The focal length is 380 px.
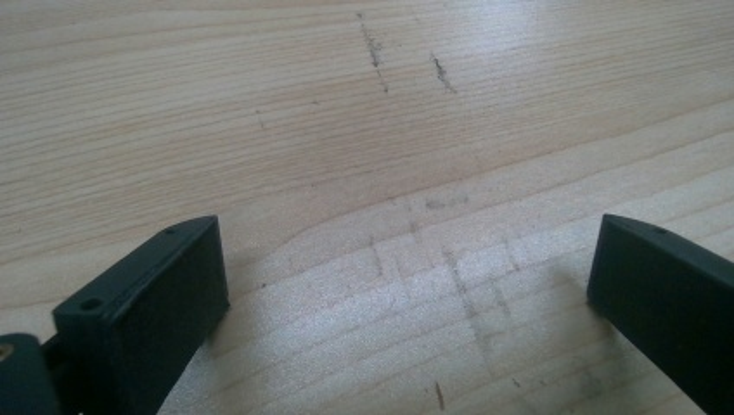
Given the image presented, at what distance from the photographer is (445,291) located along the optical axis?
0.319ft

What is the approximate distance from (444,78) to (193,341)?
0.109m

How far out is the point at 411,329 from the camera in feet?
0.305

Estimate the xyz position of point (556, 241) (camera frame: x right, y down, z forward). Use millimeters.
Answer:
(52, 9, 103)

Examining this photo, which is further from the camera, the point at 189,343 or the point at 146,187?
the point at 146,187

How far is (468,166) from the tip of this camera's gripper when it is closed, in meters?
0.029

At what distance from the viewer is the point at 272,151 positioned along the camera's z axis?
0.117 metres

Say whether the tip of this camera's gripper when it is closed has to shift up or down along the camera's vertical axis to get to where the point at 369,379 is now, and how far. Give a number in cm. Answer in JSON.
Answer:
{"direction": "down", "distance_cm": 3.3}

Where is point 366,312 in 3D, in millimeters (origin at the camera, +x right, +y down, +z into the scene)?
(-1, 27, 95)

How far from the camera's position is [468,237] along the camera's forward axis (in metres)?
0.104

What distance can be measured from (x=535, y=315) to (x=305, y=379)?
59 millimetres

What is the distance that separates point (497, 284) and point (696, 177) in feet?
0.239

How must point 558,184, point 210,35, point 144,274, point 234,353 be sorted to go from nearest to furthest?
1. point 144,274
2. point 234,353
3. point 558,184
4. point 210,35

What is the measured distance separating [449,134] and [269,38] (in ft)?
0.252

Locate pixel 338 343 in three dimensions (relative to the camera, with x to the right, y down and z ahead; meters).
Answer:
(-0.007, 0.033, 0.092)

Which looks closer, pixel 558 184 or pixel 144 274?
pixel 144 274

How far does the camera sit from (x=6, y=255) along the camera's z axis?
0.336ft

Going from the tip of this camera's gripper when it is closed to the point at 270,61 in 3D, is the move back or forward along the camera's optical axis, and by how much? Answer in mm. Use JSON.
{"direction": "forward", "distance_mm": 21}

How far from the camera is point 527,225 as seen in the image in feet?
0.346

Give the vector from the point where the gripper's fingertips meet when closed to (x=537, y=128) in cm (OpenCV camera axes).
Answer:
(4.5, -3.3, 0.7)

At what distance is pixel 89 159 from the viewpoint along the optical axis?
0.116 m

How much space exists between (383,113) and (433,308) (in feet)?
0.212

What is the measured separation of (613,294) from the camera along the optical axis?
0.080 meters

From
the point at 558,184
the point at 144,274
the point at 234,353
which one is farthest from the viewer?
the point at 558,184

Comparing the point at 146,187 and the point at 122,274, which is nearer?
the point at 122,274

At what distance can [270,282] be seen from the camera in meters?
0.099
